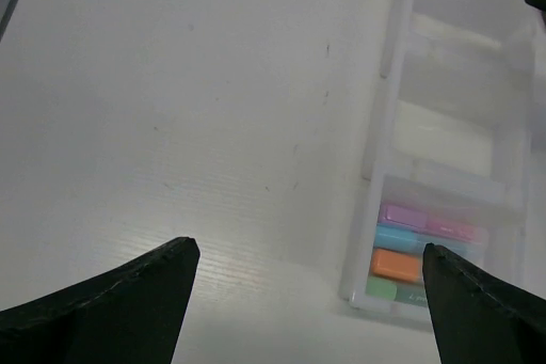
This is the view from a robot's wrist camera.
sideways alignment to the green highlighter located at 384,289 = right by 6.0 centimeters
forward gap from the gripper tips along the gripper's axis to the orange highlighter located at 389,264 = 12.1 centimeters
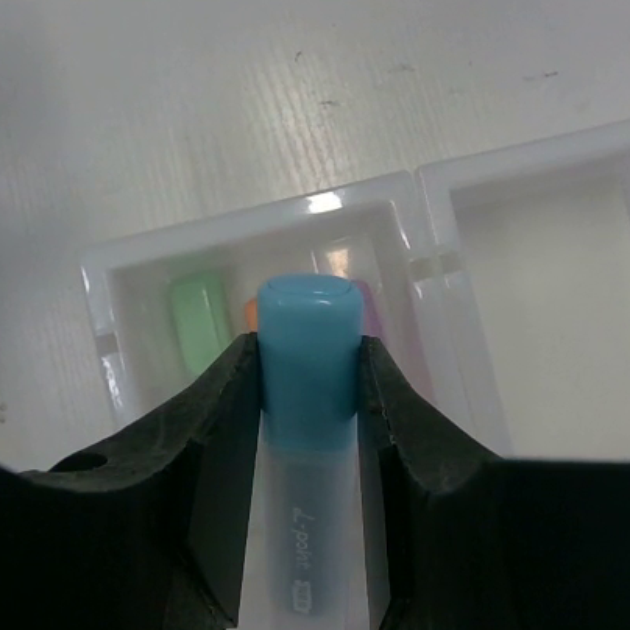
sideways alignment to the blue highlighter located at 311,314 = right by 0.1 centimeters
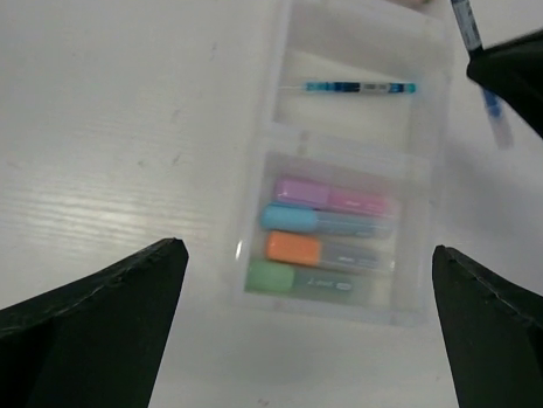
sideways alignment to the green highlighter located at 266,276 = left by 4.1 centimeters
